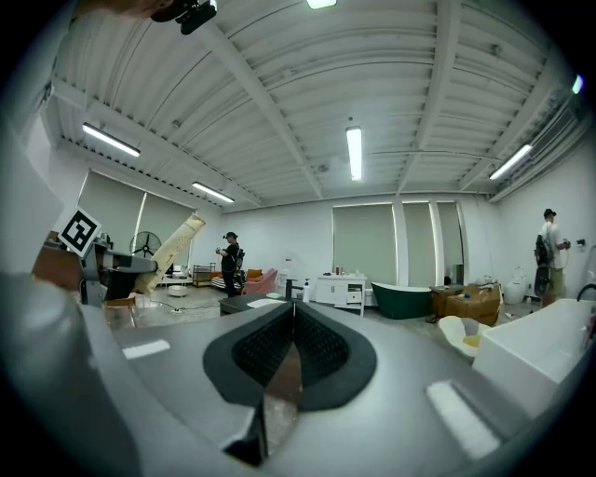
<question>The surface at [355, 295]: less than 5 meters from camera? True or false?</question>
<answer>True</answer>
<question>Does the surface at [216, 174] lie beyond 4.4 meters of the camera? True or false?</question>
<answer>False</answer>
<question>distance camera the surface at [297, 174]</question>
<answer>Approx. 2.8 meters</answer>
<question>Verify: the surface at [424, 222] has smaller depth from the camera than the surface at [221, 227]. True or false?</question>
<answer>True</answer>
